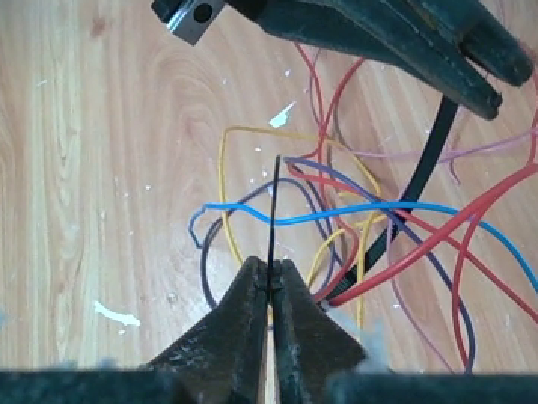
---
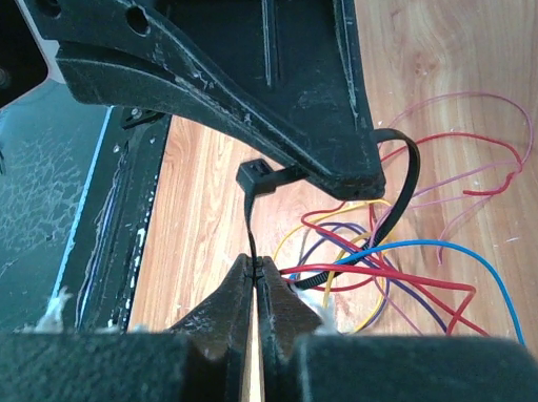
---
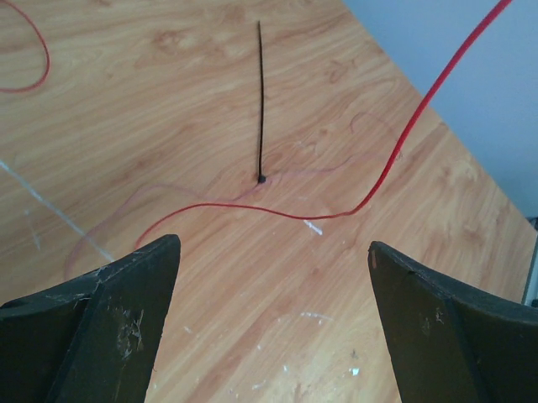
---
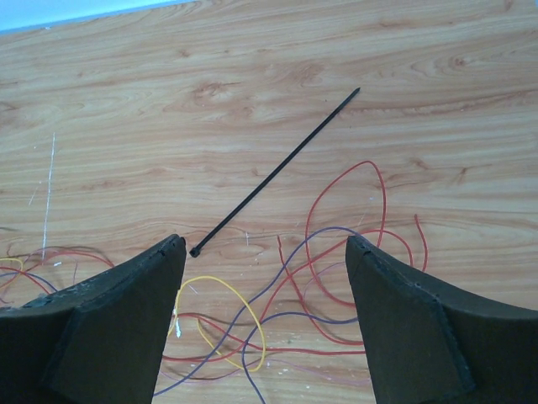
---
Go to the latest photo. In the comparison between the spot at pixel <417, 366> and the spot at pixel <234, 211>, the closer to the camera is the spot at pixel <417, 366>.
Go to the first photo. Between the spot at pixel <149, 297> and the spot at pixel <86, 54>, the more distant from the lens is the spot at pixel <86, 54>.
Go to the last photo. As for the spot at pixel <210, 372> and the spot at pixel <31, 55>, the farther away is the spot at pixel <31, 55>.
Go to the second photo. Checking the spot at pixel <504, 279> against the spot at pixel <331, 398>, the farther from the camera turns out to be the spot at pixel <504, 279>.
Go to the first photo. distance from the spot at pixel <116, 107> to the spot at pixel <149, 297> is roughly 0.131 metres
